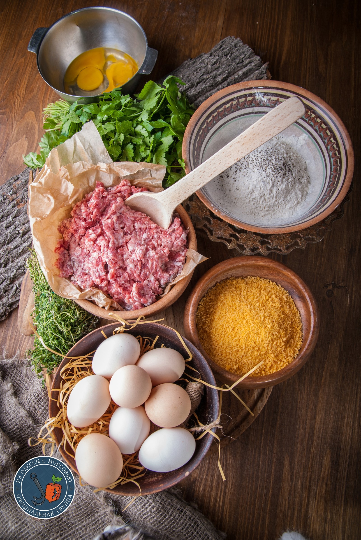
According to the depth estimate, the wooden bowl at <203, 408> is 0.468m from the camera.
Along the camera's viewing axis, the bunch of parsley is 0.530m out.
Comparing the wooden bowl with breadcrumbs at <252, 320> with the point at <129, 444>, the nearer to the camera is the point at <129, 444>.
